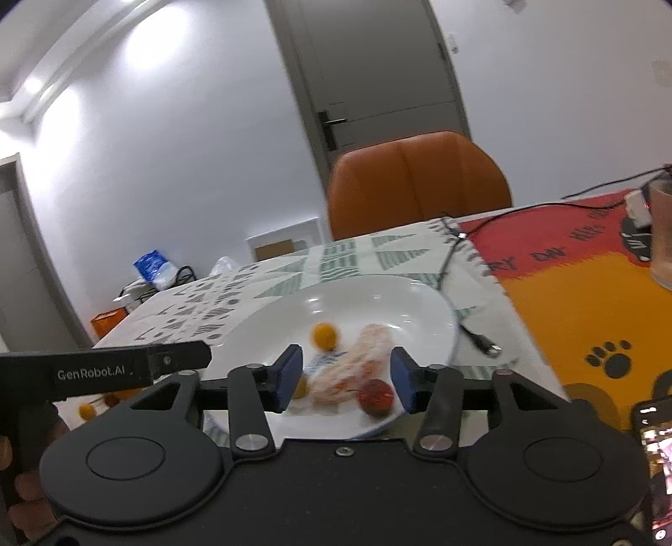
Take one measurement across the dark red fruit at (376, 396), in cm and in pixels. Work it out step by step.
True size ≈ 2.3 cm
Endpoints: (366, 414), (386, 382)
Size in the image = sqrt((386 - 366)^2 + (414 - 382)^2) = 38 px
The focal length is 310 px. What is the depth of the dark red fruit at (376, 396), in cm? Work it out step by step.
Depth = focal length * true size / size in the image = 310 * 2.3 / 38 = 18.8 cm
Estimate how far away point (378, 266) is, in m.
0.425
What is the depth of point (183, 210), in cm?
179.8
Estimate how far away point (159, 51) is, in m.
1.354
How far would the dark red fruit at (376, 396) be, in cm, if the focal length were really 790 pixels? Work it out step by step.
Depth = focal length * true size / size in the image = 790 * 2.3 / 38 = 47.8 cm
